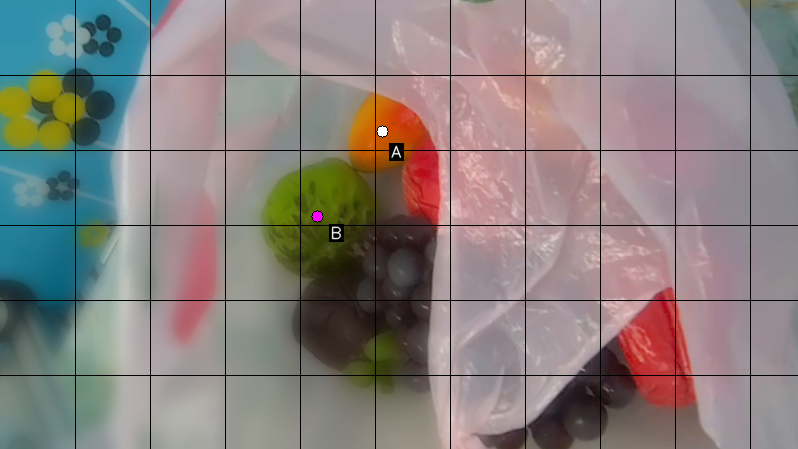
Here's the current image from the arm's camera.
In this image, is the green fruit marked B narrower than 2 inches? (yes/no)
No.
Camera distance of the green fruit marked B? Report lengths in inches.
13.7 inches, roughly.
